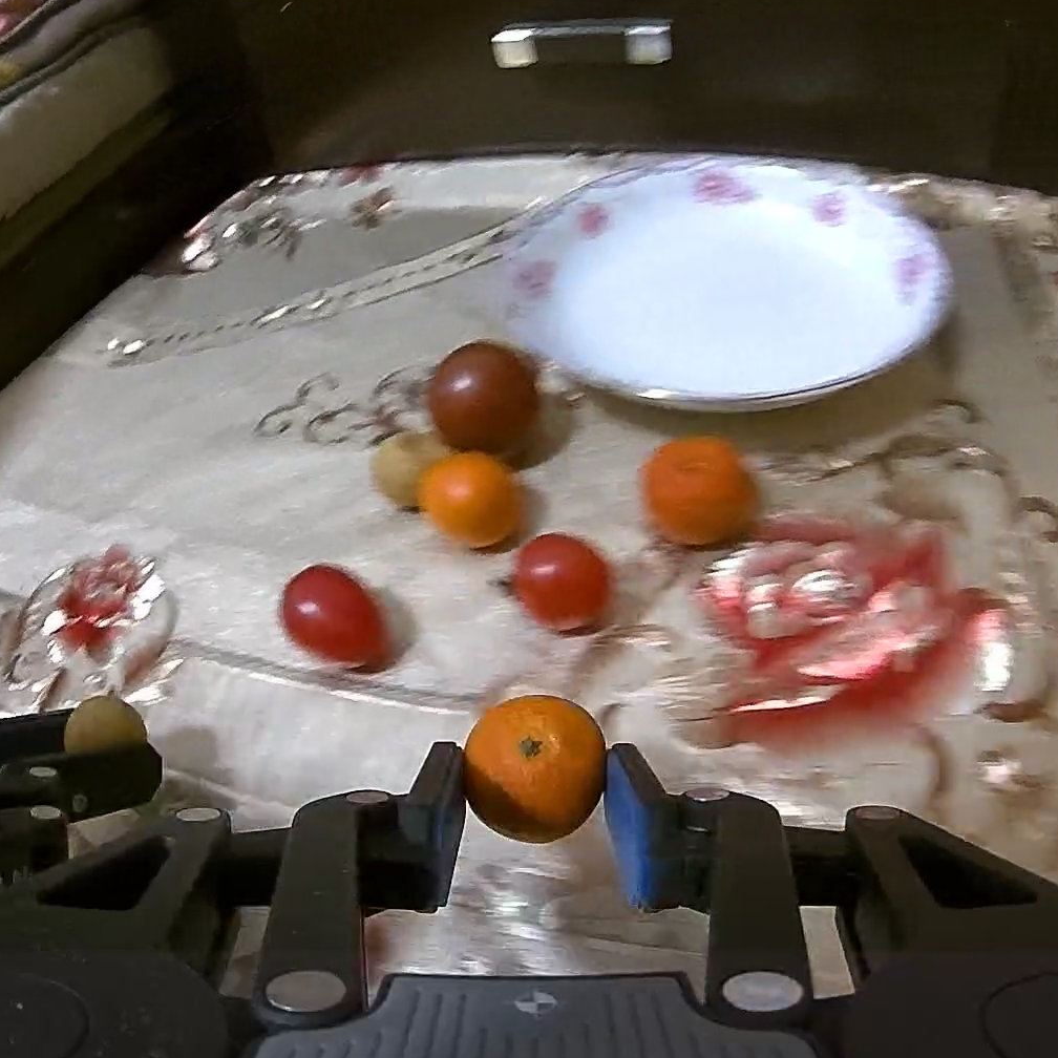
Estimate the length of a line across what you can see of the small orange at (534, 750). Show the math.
Physical size ≈ 2.6 cm
Edges: (534, 696), (534, 843)
Apparent size = 843 - 696 = 147 px
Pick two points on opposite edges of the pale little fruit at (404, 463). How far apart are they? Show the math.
Physical size ≈ 2.6 cm
Edges: (385, 496), (423, 431)
Apparent size = √((423 - 385)² + (496 - 431)²) = 75 px
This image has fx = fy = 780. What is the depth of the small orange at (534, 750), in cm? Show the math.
Distance from the camera = focal length × physical size / apparent size = 780 × 2.6 / 147 = 13.8 cm
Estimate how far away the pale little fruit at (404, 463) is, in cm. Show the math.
Distance from the camera = focal length × physical size / apparent size = 780 × 2.6 / 75 = 27.0 cm
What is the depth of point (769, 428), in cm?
26.5
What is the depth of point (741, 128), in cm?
35.4
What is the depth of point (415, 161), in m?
0.423
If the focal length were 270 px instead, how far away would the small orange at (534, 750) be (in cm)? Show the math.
Distance from the camera = focal length × physical size / apparent size = 270 × 2.6 / 147 = 4.8 cm
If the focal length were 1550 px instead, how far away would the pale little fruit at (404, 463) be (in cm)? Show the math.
Distance from the camera = focal length × physical size / apparent size = 1550 × 2.6 / 75 = 53.7 cm
